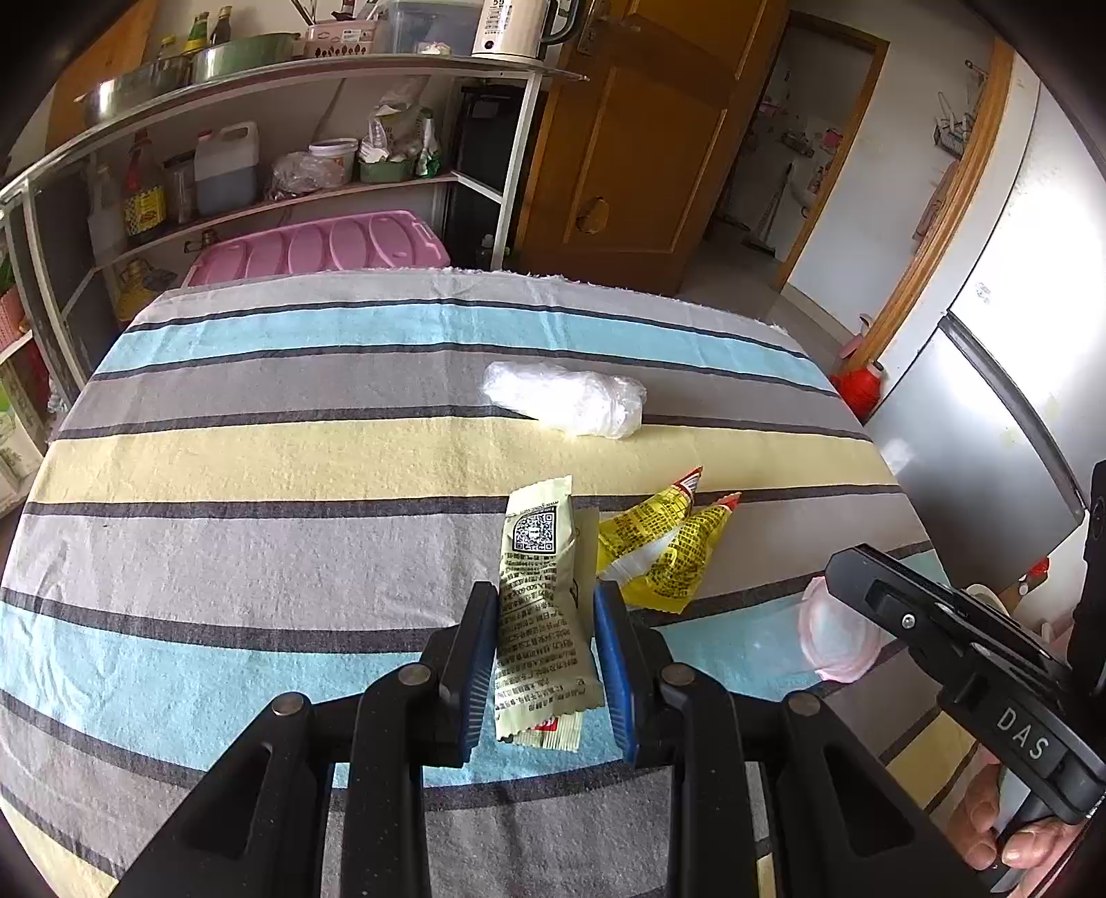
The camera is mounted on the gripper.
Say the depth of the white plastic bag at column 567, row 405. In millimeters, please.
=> Maybe 188 millimeters.
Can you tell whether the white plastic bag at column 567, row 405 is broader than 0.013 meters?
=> yes
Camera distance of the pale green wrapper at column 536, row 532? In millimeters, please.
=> Roughly 129 millimeters from the viewpoint.
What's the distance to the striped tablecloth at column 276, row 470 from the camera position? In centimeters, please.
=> Estimated at 15.0 centimeters.
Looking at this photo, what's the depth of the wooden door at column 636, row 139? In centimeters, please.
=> That's 87.8 centimeters.
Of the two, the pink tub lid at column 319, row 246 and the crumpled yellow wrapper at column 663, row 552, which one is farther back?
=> That's the pink tub lid.
